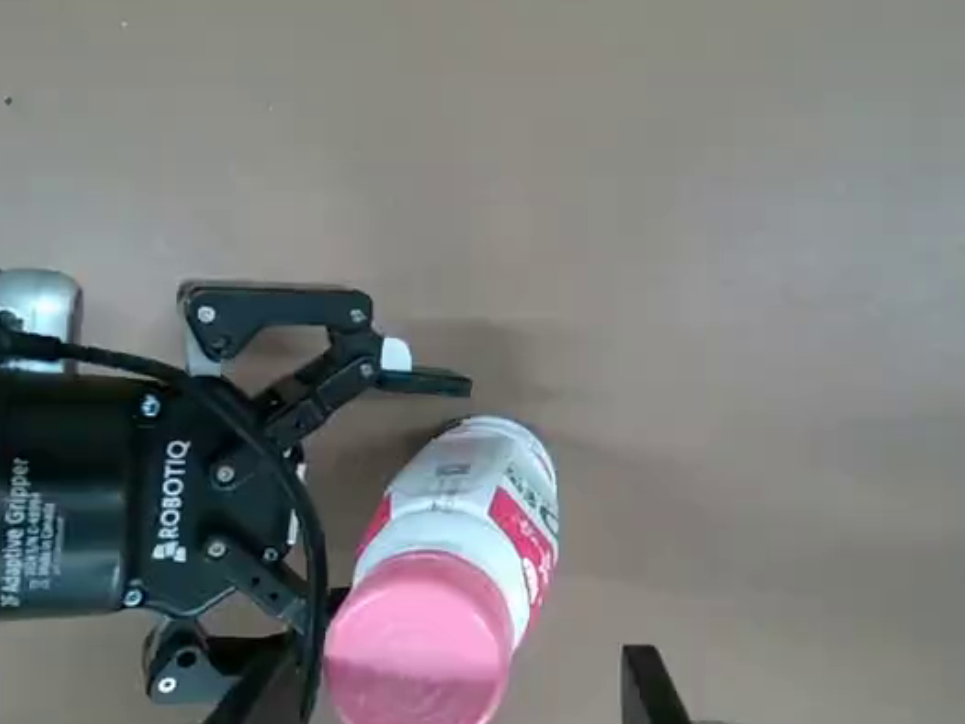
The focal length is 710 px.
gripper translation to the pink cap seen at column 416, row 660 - left 0.9 centimeters, up 0.5 centimeters and back 0.9 centimeters
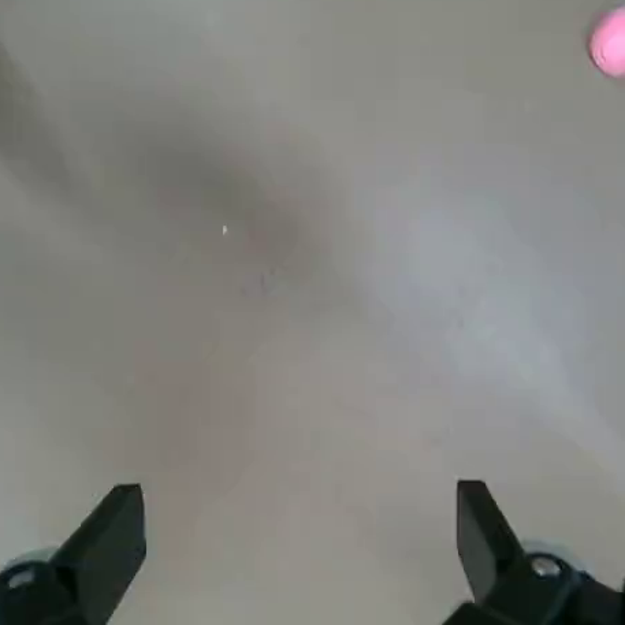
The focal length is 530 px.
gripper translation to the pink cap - right 21.5 centimeters, up 21.4 centimeters and forward 25.1 centimeters
